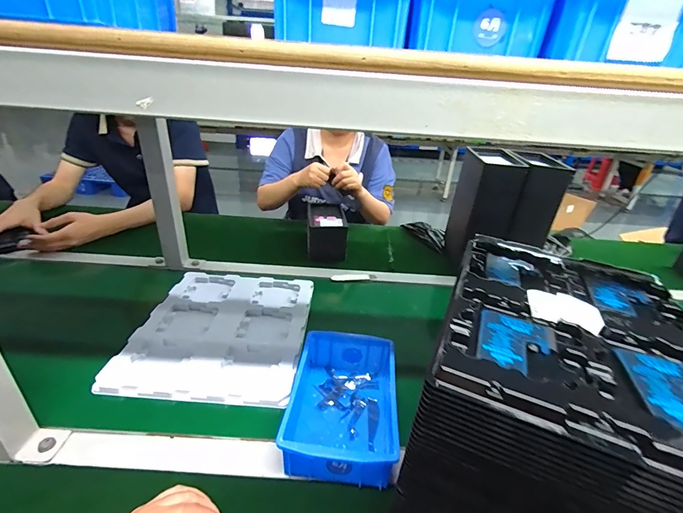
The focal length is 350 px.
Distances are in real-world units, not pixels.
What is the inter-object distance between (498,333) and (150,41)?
0.341 m

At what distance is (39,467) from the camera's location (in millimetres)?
399

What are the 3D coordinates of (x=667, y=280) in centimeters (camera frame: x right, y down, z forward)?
(92.0, 6.9, 98.3)

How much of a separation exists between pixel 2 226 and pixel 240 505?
36.99 inches

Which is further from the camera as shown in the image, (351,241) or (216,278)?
(351,241)

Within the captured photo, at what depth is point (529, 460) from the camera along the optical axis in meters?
0.235

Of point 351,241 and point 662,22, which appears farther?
point 351,241

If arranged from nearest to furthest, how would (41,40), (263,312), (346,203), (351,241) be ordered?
(41,40)
(263,312)
(351,241)
(346,203)

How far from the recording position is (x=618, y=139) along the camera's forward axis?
27.0 cm

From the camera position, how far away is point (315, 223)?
896 millimetres

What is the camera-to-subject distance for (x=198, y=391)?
499 mm

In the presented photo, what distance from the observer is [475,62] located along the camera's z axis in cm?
24.3

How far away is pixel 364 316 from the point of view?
0.705 m

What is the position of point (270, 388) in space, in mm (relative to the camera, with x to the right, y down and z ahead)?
(-104, 193, 510)

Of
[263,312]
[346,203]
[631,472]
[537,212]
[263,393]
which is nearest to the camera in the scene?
[631,472]

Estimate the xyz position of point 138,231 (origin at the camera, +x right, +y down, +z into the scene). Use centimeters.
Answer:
(-54.5, -6.7, 93.3)

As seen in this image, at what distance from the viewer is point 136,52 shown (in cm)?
24.0

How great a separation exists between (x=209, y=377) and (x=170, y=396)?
0.056 m

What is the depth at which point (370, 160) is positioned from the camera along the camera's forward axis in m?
1.204

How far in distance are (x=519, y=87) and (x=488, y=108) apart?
25 millimetres

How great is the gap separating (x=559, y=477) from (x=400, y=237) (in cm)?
82.8

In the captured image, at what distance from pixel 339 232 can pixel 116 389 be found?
552 millimetres

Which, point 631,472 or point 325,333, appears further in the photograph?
point 325,333
